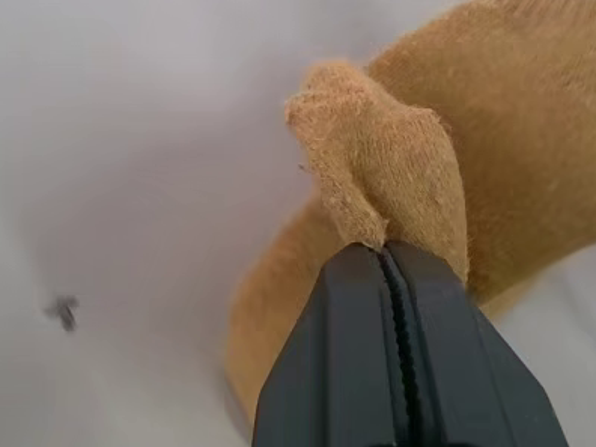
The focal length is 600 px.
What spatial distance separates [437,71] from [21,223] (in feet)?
0.34

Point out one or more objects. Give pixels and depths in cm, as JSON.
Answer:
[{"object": "mustard sock", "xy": [547, 134], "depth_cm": 14.2}]

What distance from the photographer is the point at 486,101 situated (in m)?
0.14

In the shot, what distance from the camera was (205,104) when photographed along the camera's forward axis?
19.0cm

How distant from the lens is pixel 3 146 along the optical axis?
0.15 meters

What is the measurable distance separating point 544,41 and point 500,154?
0.103ft

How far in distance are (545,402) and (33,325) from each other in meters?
0.11

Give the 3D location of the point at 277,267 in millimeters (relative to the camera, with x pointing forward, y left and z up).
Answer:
(135, 5, -10)

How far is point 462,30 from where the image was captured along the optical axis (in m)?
0.14

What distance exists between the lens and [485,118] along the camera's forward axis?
143mm

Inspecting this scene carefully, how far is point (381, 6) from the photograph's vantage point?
280 millimetres

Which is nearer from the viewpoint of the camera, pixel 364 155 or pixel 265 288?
pixel 364 155

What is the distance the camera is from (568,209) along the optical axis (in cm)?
14.3

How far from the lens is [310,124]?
0.337 ft

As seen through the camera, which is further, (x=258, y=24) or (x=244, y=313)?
(x=258, y=24)

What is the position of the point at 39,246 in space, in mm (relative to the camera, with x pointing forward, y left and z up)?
(141, 60, -5)

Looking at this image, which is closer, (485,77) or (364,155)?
(364,155)

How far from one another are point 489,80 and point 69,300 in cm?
11.2
